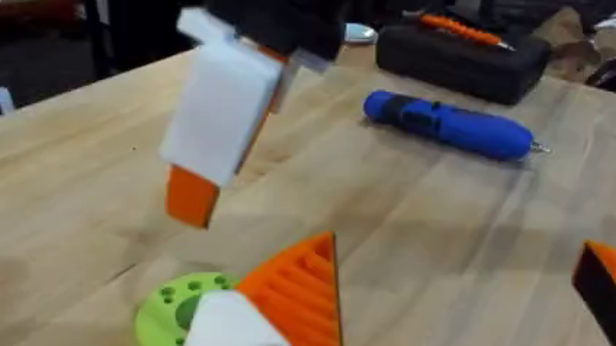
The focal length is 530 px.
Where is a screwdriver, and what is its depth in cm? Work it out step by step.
Location: (488, 135)
Edges: (365, 104), (550, 151)
Size in the image = √((550 - 365)² + (151 - 104)²) = 191 px
Actual size ≈ 23.3 cm
Distance from the camera = focal length · actual size / size in the image = 530 · 23.3 / 191 = 64.7 cm
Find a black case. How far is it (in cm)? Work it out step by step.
Location: (488, 71)
Edges: (377, 56), (540, 72)
Size in the image = √((540 - 377)² + (72 - 56)²) = 164 px
Actual size ≈ 24.6 cm
Distance from the camera = focal length · actual size / size in the image = 530 · 24.6 / 164 = 79.5 cm
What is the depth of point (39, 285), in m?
0.397
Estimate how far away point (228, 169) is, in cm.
27.2
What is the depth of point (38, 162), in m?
0.534
